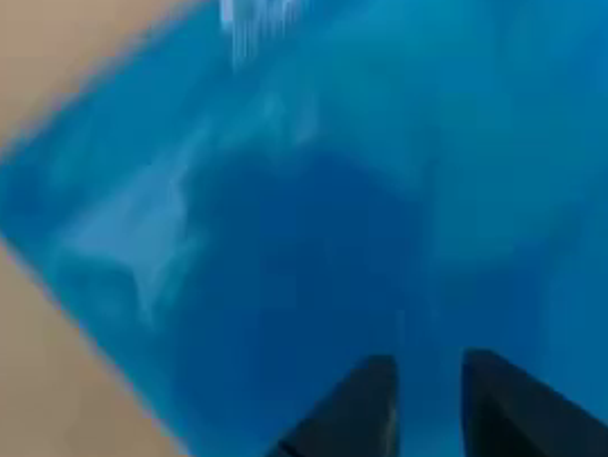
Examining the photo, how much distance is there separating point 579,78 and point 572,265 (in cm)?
4.0

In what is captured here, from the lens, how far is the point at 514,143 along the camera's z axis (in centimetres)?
15.5

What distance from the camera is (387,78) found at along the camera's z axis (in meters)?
0.153

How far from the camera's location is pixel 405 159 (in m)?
0.153

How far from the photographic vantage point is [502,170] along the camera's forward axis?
0.508 ft

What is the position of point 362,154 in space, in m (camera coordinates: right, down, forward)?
(0.012, -0.015, 0.153)

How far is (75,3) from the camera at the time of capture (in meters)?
0.151

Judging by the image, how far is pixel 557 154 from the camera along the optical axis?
0.155 m

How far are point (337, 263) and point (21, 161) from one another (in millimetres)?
67

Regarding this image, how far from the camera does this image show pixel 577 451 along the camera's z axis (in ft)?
0.226

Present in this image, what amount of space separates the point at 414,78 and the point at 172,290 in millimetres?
66

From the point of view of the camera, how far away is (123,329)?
0.491 feet

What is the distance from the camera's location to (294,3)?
151mm

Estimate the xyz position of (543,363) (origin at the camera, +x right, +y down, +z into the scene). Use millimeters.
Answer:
(52, 29, 157)

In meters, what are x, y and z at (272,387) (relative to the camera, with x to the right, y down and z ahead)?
(-0.006, 0.033, 0.152)

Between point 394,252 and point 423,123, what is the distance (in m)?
0.028

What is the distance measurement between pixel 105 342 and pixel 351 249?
0.176 feet
